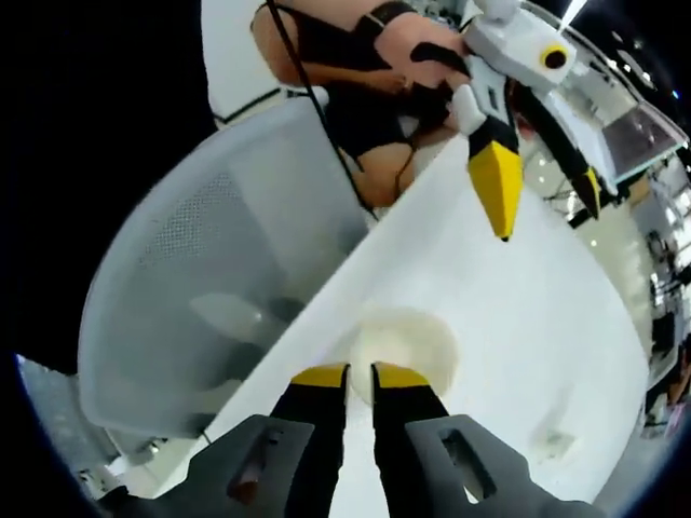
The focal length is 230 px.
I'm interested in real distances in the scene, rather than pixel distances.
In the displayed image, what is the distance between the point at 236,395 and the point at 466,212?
0.403 metres

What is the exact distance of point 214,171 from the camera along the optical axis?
0.158 m

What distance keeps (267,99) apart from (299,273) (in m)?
2.132

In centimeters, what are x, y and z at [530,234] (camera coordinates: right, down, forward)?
(30.1, -4.9, 31.4)

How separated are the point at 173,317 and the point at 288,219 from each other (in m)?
0.164

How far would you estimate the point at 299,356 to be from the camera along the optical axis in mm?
235

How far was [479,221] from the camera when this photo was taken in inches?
12.28

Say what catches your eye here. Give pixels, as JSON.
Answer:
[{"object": "single cup", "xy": [552, 442]}, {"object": "grey mesh chair", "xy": [194, 281]}]

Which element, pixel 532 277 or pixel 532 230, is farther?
pixel 532 230

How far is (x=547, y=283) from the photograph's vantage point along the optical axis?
28.5 centimetres

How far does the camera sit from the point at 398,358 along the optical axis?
0.773 ft

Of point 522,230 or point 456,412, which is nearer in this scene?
point 456,412

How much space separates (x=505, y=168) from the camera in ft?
0.289

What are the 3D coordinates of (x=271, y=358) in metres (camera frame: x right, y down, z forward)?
(-0.098, 0.109, 0.231)

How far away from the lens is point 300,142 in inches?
7.60

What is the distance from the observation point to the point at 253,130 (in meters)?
0.163

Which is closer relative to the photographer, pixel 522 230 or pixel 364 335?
pixel 364 335

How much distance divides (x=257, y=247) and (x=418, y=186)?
0.795ft
